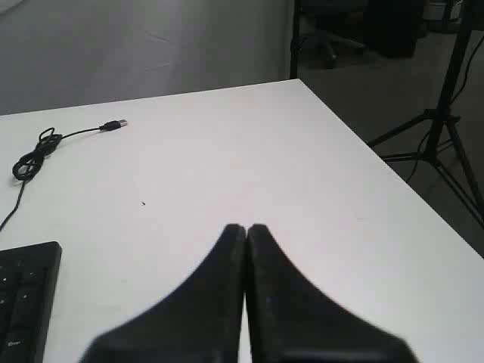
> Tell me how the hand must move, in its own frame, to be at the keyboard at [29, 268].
180 mm to the left, 120 mm down, 171 mm forward.
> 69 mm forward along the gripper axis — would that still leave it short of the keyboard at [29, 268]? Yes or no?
Yes.
